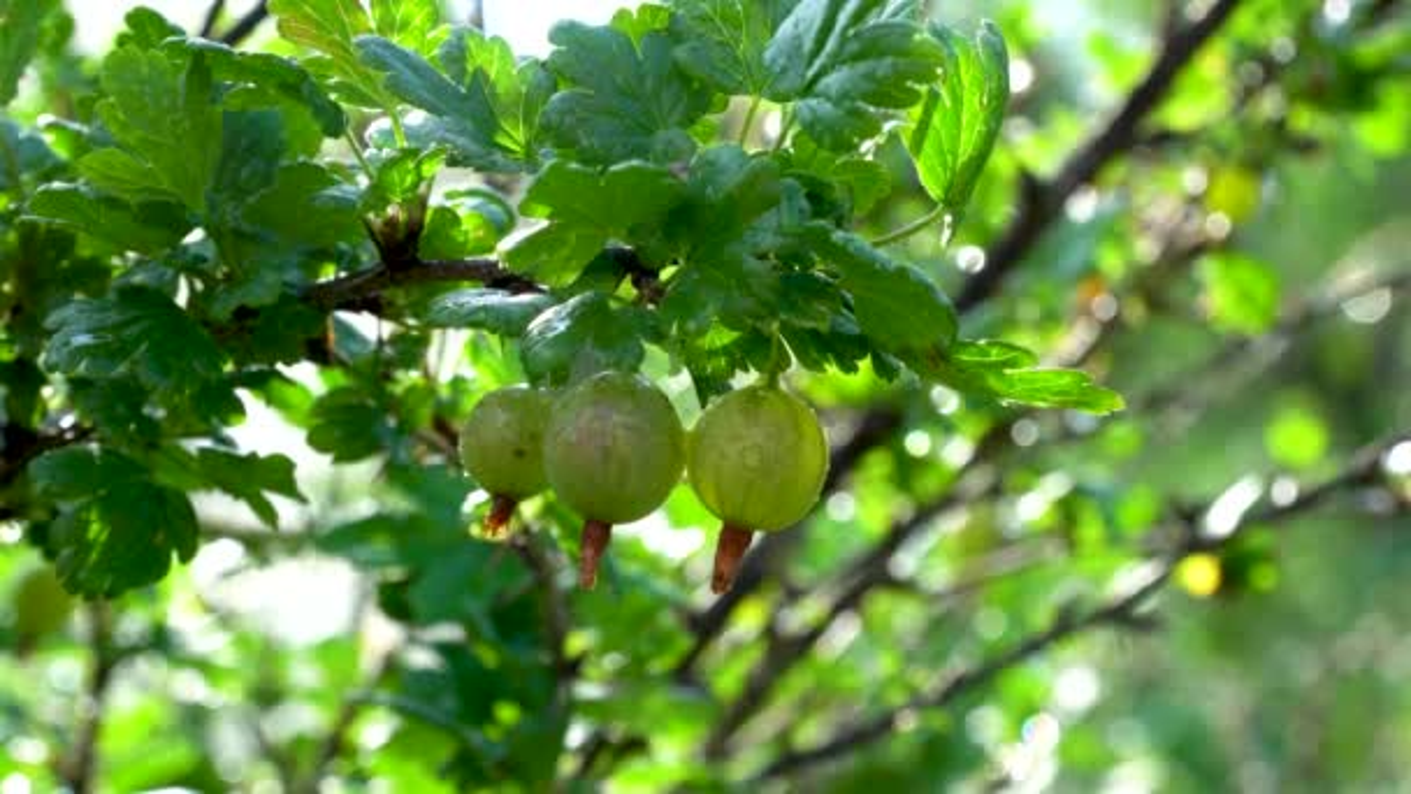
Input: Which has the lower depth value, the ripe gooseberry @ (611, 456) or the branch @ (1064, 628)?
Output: ripe gooseberry
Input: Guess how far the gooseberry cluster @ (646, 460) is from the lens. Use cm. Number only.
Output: 29.9
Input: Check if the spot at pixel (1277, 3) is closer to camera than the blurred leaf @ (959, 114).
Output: no
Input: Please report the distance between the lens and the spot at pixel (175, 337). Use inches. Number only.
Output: 12.7
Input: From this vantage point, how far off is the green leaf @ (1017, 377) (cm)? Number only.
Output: 30.6
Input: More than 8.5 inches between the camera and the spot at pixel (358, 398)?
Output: yes
